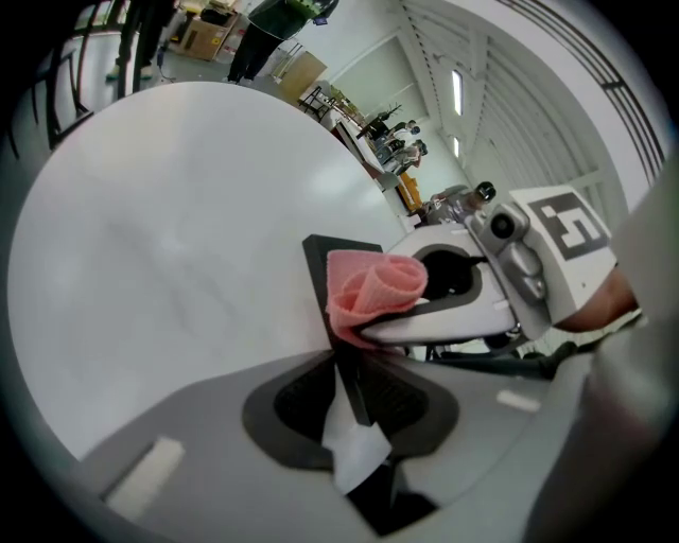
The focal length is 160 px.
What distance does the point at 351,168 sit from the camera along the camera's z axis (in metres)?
0.266

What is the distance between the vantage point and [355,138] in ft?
4.051

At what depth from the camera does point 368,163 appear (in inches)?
50.05

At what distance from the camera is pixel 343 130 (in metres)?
1.252

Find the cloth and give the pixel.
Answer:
(371, 293)
